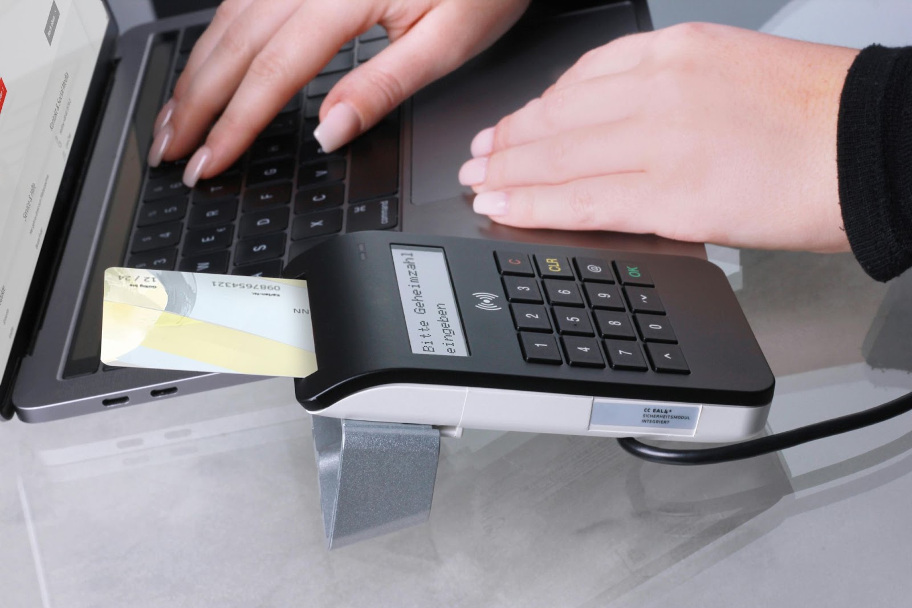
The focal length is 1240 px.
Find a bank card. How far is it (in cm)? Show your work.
Pixel: (207, 323)
Opposite edges: (103, 314), (313, 332)
Apparent size = sqrt((313 - 103)**2 + (332 - 314)**2) = 211 px
Actual size ~ 5.4 cm
Depth = focal length * actual size / apparent size = 1240 * 5.4 / 211 = 31.7 cm
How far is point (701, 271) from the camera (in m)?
0.35
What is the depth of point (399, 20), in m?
0.47
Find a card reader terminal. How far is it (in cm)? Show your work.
Pixel: (529, 338)
Opposite edges: (314, 316), (766, 363)
Apparent size = sqrt((766 - 314)**2 + (363 - 316)**2) = 454 px
Actual size ~ 11.8 cm
Depth = focal length * actual size / apparent size = 1240 * 11.8 / 454 = 32.2 cm
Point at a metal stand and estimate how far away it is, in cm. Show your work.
Pixel: (373, 477)
Opposite edges: (323, 517), (434, 428)
Apparent size = sqrt((434 - 323)**2 + (517 - 428)**2) = 142 px
Actual size ~ 3.7 cm
Depth = focal length * actual size / apparent size = 1240 * 3.7 / 142 = 32.3 cm
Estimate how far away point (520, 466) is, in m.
0.36
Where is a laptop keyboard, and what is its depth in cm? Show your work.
Pixel: (273, 188)
Opposite edges: (125, 262), (399, 120)
Apparent size = sqrt((399 - 125)**2 + (262 - 120)**2) = 309 px
Actual size ~ 10.4 cm
Depth = focal length * actual size / apparent size = 1240 * 10.4 / 309 = 41.7 cm
